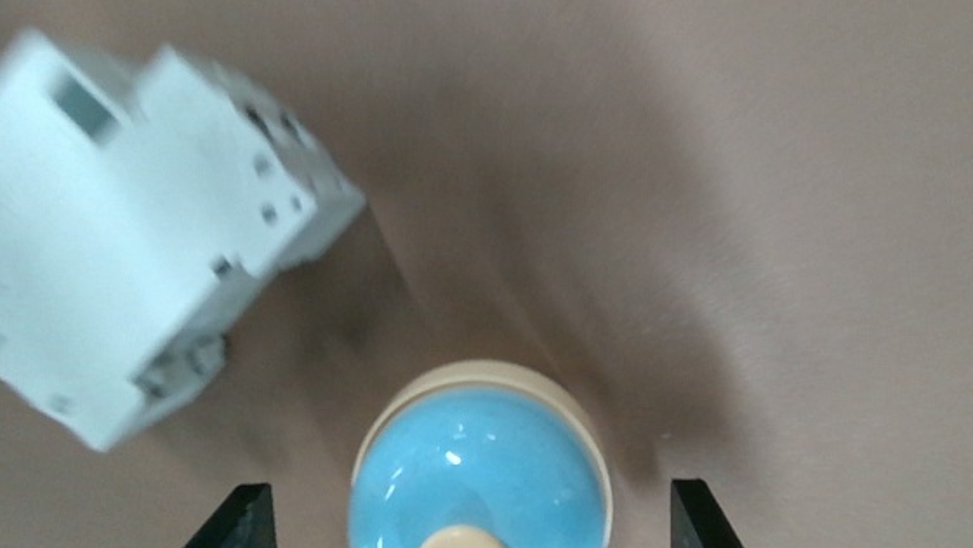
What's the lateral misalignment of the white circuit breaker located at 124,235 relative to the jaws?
Close to 6.9 cm left.
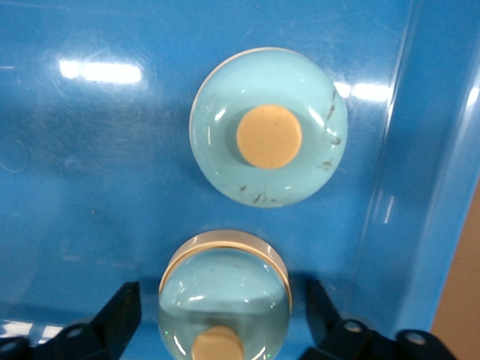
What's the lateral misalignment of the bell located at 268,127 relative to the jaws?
Close to 1.8 cm right.
